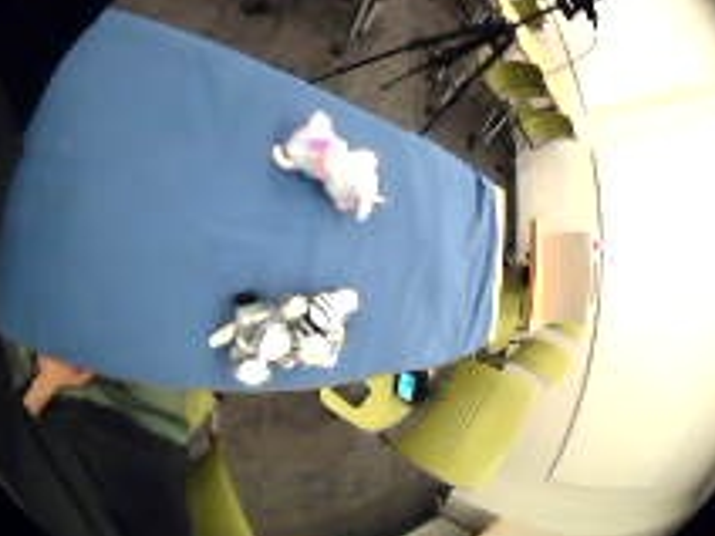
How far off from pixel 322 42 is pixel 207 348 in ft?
5.041

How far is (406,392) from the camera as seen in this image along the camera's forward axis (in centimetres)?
93.0

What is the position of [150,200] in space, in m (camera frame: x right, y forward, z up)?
(-0.240, 0.233, 0.068)

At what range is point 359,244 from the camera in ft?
1.355

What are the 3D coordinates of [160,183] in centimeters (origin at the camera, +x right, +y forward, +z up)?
(-23.2, 23.8, 9.0)

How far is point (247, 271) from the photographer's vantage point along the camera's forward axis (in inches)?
12.43

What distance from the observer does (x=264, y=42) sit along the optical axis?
0.876 metres

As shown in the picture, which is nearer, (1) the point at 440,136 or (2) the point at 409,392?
(2) the point at 409,392

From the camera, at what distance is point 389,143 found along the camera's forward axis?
0.436 metres

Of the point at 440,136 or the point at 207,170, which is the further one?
the point at 440,136

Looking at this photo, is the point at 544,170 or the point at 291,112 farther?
the point at 544,170

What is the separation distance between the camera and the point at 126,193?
21.5 cm

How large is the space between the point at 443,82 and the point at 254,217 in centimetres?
212.4

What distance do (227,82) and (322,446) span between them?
168.8 cm

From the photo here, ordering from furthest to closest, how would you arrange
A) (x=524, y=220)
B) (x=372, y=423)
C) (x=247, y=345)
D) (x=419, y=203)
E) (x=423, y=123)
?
(x=524, y=220)
(x=423, y=123)
(x=372, y=423)
(x=419, y=203)
(x=247, y=345)

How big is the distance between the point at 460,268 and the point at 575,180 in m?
2.351

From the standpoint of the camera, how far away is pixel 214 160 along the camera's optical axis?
0.274 m

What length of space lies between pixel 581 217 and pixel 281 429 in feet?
9.286

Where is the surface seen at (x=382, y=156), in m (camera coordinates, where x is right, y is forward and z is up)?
(0.046, 0.428, 0.199)

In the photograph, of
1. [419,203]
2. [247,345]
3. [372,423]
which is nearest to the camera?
[247,345]

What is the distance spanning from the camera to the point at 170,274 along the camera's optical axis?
0.848 feet

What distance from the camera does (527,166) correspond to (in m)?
2.263

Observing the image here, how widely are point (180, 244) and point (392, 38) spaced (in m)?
1.938
